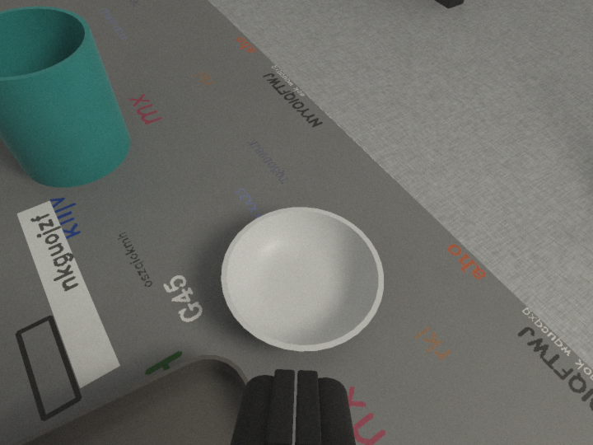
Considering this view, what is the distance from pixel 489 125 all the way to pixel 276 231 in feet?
4.744

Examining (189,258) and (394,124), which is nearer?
(189,258)

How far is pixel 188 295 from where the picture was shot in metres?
0.245

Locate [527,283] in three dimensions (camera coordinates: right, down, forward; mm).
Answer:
(611, 160, 1118)

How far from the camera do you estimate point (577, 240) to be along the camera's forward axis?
1206 millimetres

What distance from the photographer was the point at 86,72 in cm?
24.6

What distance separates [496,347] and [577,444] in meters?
0.055

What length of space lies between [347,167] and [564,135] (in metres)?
1.485

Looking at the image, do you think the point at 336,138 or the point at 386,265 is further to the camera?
the point at 336,138

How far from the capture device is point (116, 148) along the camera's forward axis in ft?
0.962

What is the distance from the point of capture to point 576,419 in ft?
0.701

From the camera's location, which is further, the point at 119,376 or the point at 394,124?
the point at 394,124

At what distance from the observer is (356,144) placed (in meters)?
0.324

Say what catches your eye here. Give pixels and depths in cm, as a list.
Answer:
- mug (58, 100): 24.0 cm
- bowl (302, 278): 25.0 cm

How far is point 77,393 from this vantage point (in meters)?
0.212

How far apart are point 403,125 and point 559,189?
1.724 feet

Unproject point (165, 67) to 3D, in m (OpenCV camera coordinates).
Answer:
(-0.115, -0.136, 0.371)

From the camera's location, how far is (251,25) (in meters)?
1.798
